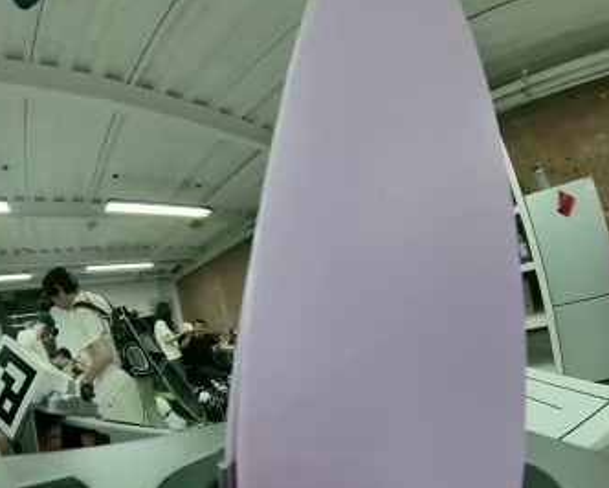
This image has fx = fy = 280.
> From where the camera stands, is pixel (164,68) or pixel (578,353) closer?
pixel (578,353)
> What's the depth of pixel (565,276) in this frame? Use centimetres. No need to be exact. Just the number.
143
> How far does the camera sit from pixel (121,166)? Use centimetres. No need to be exact. Just the number.
285
> Checking: how far is pixel (598,158) from my camera right now? Use centimetres. No need to be exact. Just the number.
161
> What is the distance between the camera and pixel (534,103)? Use centimetres. No need to be exact. Just the number.
204
> How far from the camera would you say pixel (562,116) is? Use centimetres. No need to be exact. Just the number.
185
